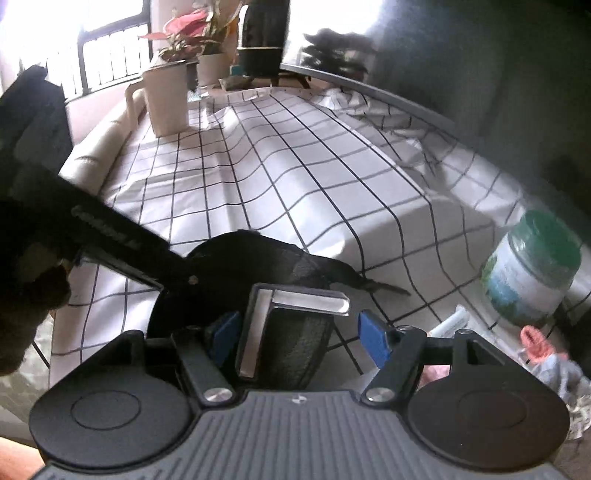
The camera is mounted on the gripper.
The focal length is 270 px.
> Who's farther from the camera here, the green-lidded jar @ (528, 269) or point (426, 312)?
Point (426, 312).
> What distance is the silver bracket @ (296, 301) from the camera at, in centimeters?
15.7 centimeters.
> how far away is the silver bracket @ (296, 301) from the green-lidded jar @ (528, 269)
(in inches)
6.6 inches.
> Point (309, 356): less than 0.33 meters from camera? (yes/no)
Yes.
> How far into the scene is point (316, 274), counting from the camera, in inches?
6.9 inches.
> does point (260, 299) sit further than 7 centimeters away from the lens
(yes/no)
Yes.
